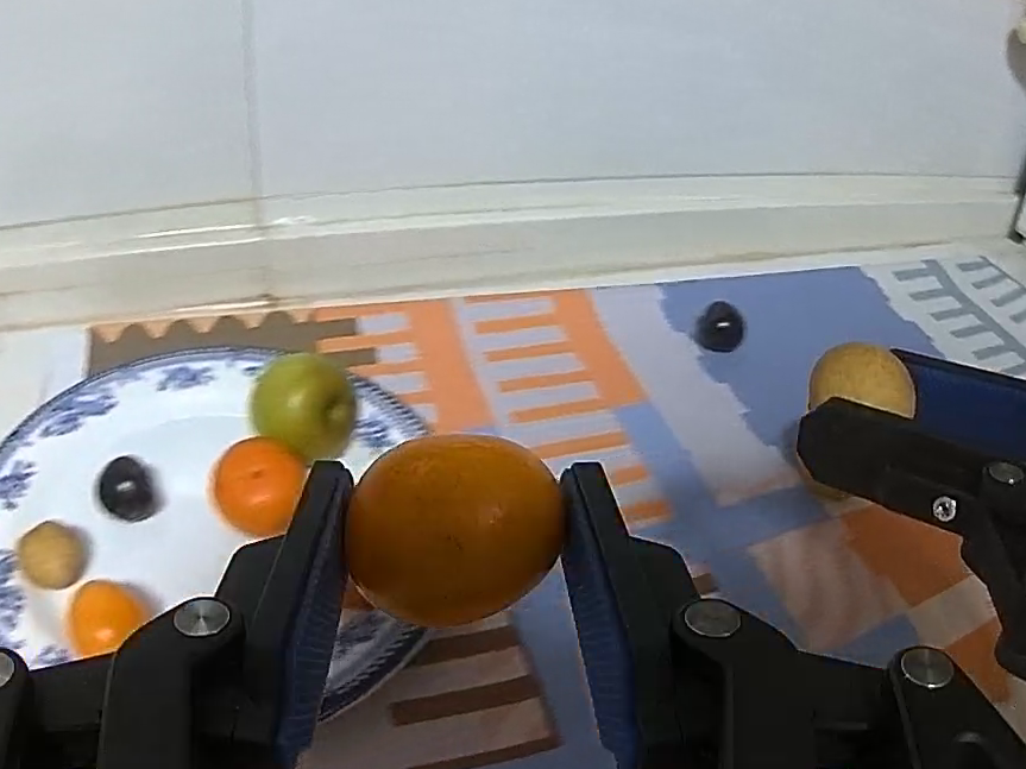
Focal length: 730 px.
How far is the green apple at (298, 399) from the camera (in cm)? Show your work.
Actual size: about 4.7 cm
Endpoints: (258, 376), (352, 429)
Size in the image = sqrt((352 - 258)^2 + (429 - 376)^2) = 108 px
Distance = focal length * actual size / size in the image = 730 * 4.7 / 108 = 31.8 cm
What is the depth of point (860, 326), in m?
0.448
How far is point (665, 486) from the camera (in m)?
0.325
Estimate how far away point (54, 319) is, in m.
0.401
